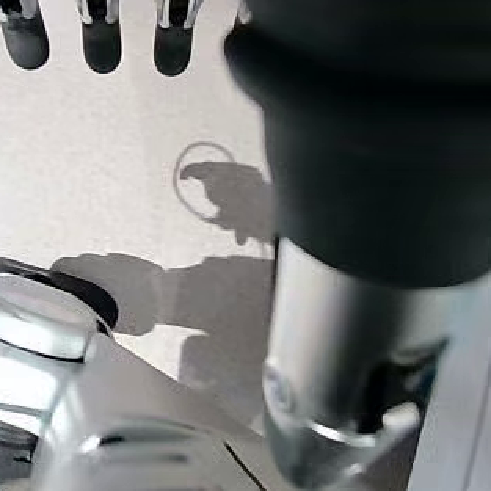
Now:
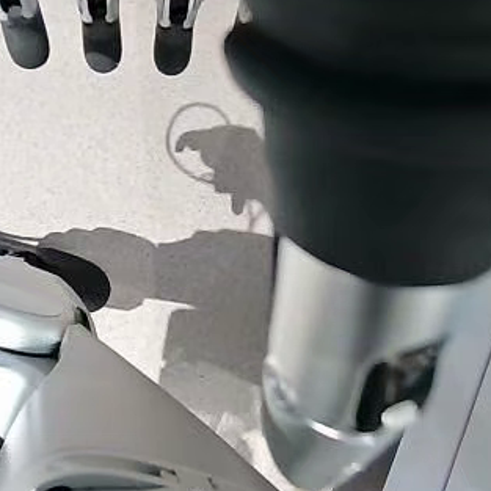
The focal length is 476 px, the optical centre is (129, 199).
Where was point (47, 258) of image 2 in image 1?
[58, 281]
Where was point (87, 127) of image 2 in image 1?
[89, 154]
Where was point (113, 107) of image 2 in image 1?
[114, 133]
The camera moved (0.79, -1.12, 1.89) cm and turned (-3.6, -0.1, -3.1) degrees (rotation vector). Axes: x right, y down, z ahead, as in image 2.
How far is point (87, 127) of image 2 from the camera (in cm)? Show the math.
In image 1: (89, 154)
Lens distortion: small
Corrected for the turn = (89, 154) rotated by (3.6, 0.1, 3.1) degrees = (93, 122)
Shift in x = 93 − 87 = 6 px, too small to triangulate
Depth by eye ≈ 66.5 cm
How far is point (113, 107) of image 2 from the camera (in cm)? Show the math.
In image 1: (114, 133)
Lens distortion: small
Corrected for the turn = (114, 133) rotated by (3.6, 0.1, 3.1) degrees = (119, 102)
Shift in x = 119 − 113 = 6 px, too small to triangulate
Depth by eye ≈ 67.9 cm
